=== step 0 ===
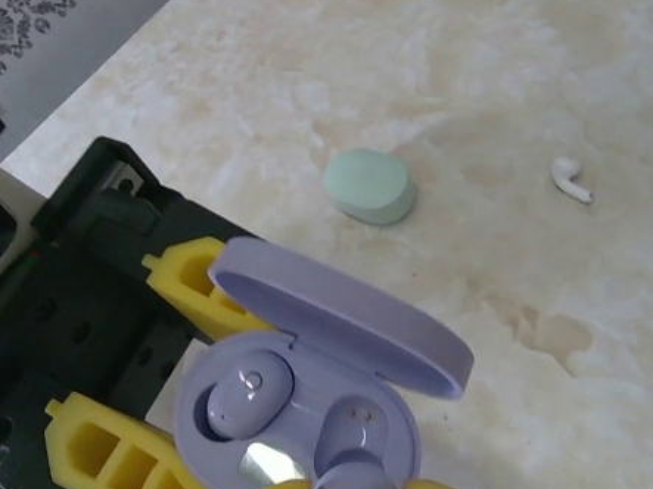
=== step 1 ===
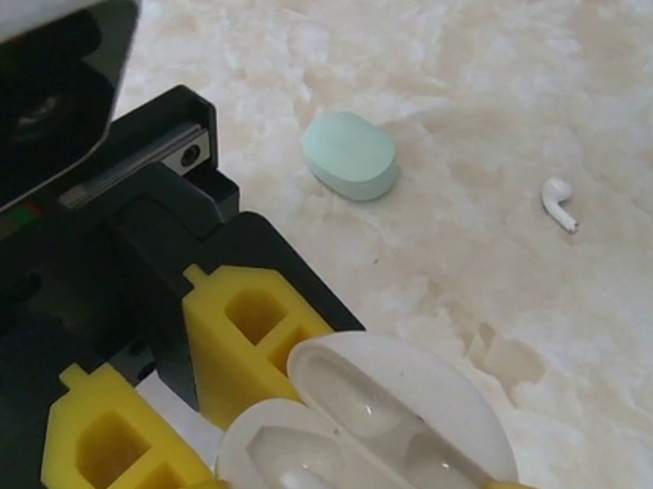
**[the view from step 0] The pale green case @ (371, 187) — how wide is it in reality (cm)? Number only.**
6.1

